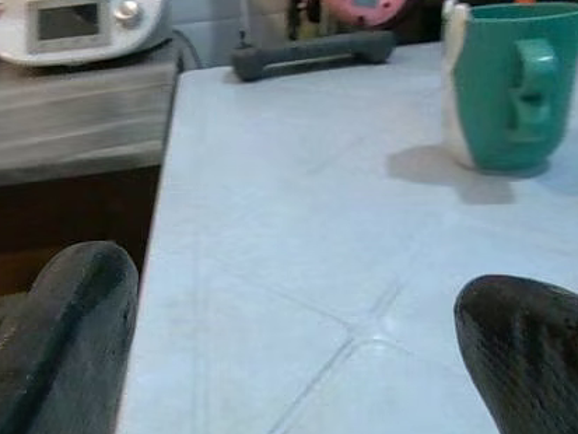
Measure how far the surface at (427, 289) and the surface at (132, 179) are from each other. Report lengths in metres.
0.304 metres

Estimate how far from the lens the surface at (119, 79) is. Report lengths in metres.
0.733 metres

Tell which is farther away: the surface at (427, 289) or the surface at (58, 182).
the surface at (58, 182)

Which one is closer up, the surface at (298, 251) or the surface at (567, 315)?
the surface at (567, 315)

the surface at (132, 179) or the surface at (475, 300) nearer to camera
the surface at (475, 300)

